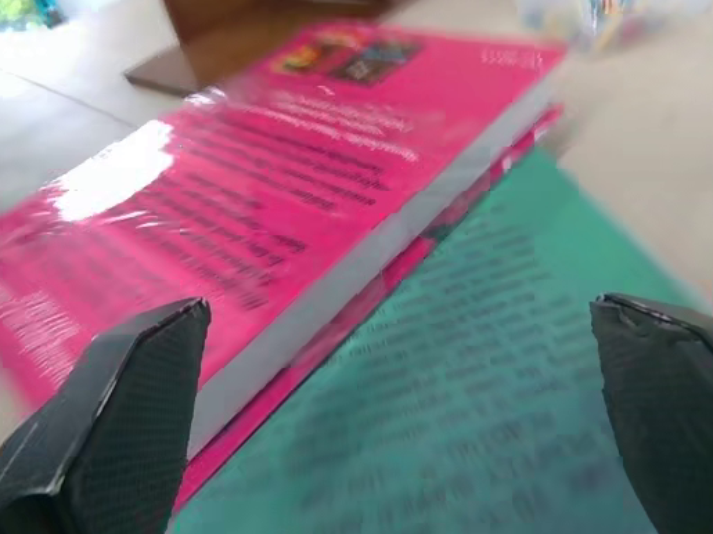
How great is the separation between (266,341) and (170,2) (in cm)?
43.6

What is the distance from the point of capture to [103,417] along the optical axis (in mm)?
63

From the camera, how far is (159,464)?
7.4 cm

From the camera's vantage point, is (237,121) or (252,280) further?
(237,121)

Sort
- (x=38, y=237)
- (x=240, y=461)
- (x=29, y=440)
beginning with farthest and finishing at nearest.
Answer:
(x=38, y=237) > (x=240, y=461) > (x=29, y=440)

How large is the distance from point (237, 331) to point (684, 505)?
101 mm

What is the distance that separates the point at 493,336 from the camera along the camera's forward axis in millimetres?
155

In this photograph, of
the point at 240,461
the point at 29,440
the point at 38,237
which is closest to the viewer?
the point at 29,440

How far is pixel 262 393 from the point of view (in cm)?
15.3

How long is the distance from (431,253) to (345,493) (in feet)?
0.301

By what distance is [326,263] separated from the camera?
0.155 m

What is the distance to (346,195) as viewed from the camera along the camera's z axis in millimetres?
179

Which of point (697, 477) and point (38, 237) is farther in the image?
point (38, 237)

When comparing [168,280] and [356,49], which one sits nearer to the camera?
[168,280]

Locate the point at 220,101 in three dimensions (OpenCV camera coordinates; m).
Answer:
(-0.066, -0.080, 0.263)

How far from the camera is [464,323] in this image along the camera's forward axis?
0.163 metres

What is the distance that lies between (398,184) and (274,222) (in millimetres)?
42

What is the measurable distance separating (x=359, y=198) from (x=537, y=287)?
0.203 ft

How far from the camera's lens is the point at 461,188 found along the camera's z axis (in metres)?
0.194

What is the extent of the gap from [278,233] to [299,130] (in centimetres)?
6.9

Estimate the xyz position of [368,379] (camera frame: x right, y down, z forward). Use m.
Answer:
(0.003, 0.032, 0.154)

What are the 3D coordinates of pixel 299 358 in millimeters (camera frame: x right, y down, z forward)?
(-16, 27, 159)

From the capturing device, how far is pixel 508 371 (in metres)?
0.143
